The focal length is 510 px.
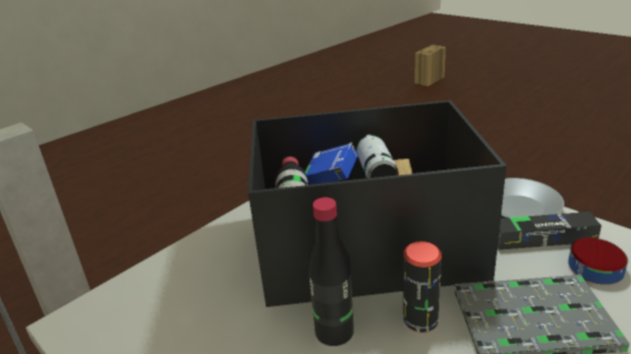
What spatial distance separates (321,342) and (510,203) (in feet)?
1.655

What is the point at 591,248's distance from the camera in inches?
33.76

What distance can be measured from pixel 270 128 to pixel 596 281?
0.612 meters

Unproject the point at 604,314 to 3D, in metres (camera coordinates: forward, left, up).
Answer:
(0.762, -0.425, -0.201)

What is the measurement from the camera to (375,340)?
0.775 metres

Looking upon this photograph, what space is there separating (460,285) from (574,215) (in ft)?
0.908

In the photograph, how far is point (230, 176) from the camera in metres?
2.906

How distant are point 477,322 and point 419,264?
0.145 m

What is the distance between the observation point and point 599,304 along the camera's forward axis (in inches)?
30.67

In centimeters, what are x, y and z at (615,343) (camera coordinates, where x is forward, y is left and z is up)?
(71.7, -41.4, -22.8)

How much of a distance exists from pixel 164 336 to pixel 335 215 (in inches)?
13.84

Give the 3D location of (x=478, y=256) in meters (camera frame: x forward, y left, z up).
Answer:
(0.832, -0.264, -0.128)

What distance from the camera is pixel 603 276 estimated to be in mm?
822

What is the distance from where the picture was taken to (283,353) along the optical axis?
76.7cm

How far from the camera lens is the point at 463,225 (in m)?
0.798

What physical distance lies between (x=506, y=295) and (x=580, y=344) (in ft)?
0.396

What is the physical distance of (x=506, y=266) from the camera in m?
0.888

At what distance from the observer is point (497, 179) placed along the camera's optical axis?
0.760 metres
